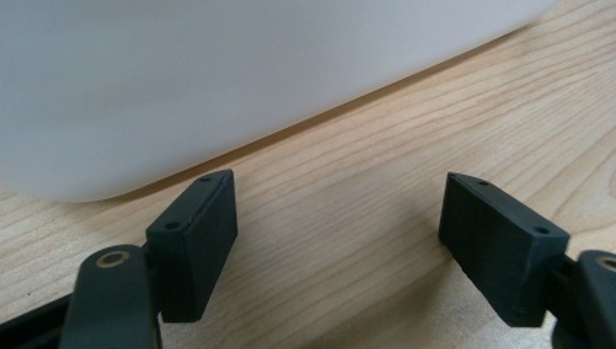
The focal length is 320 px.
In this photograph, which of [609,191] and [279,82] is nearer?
[279,82]

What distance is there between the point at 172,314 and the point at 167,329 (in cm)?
3.4

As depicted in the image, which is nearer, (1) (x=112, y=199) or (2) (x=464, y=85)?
(1) (x=112, y=199)

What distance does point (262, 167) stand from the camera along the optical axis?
11.9 cm

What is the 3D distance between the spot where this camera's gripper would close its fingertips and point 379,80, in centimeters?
4.7

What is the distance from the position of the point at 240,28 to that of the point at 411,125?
82 millimetres

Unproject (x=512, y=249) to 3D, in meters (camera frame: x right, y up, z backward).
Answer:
(0.043, -0.016, -0.066)

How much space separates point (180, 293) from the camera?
65 mm

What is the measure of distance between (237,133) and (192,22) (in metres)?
0.042

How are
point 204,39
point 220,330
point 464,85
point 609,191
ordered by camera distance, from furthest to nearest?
point 464,85, point 609,191, point 220,330, point 204,39

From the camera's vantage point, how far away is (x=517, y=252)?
64 mm

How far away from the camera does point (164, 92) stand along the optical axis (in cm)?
7.8

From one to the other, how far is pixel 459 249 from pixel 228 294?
0.069m

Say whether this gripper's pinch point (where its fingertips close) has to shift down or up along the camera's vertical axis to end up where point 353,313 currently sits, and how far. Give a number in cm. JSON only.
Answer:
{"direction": "down", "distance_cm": 3.4}

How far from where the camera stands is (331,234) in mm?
107

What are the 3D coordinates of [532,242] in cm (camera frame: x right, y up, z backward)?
(4.4, -1.3, -6.1)

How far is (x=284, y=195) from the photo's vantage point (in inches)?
4.47

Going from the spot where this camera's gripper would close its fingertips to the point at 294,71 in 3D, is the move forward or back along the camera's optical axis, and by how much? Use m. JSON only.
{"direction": "back", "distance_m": 0.020}

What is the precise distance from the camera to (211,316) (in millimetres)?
94

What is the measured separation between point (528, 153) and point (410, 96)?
5.1 cm

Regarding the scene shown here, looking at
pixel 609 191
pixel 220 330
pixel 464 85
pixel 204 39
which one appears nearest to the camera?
pixel 204 39

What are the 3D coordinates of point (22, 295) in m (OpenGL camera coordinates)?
(-0.088, -0.037, -0.096)

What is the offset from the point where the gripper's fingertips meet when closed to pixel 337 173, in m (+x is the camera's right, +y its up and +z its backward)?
(0.001, 0.008, -0.004)

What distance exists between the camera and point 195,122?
91 millimetres

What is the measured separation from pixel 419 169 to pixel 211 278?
3.27 inches

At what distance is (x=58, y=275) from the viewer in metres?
0.100

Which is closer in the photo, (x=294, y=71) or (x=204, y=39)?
(x=204, y=39)
